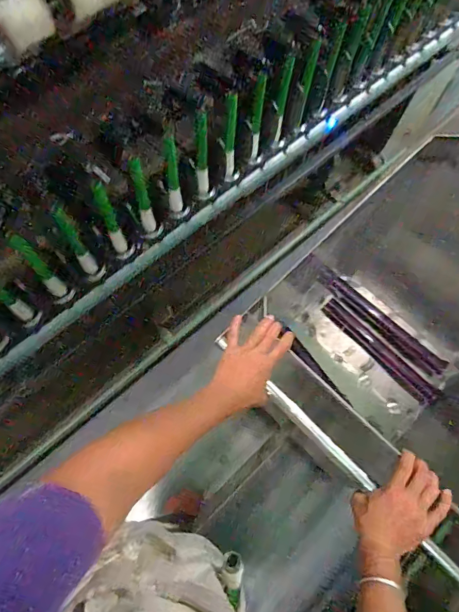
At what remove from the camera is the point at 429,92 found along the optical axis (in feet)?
5.570

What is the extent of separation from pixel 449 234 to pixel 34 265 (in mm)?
1180

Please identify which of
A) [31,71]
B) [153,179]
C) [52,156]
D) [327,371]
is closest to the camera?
[31,71]

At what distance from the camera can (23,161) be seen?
0.554 m

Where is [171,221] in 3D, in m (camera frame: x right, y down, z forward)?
(-0.115, -0.166, 0.784)

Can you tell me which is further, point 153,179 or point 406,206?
point 406,206

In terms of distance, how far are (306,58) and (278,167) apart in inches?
8.29

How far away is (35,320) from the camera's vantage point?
2.347ft

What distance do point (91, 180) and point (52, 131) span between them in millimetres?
102

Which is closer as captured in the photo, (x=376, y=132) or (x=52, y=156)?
(x=52, y=156)

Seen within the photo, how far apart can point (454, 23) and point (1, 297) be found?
49.65 inches

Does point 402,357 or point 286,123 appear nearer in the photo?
point 286,123

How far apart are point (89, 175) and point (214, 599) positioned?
0.628m

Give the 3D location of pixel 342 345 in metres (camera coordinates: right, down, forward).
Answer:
(0.388, 0.138, 1.351)

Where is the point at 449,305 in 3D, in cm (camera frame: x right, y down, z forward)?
(70.8, 0.0, 126.4)

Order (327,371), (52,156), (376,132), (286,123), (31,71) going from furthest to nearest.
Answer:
(376,132) > (327,371) > (286,123) > (52,156) > (31,71)

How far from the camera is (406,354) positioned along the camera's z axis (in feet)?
4.379

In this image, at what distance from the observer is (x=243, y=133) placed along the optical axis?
0.783 m

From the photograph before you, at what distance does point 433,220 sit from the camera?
49.77 inches

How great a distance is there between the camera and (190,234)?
824 millimetres

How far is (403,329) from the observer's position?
4.483 ft

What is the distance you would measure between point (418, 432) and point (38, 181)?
121.5 cm

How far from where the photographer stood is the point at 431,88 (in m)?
1.697
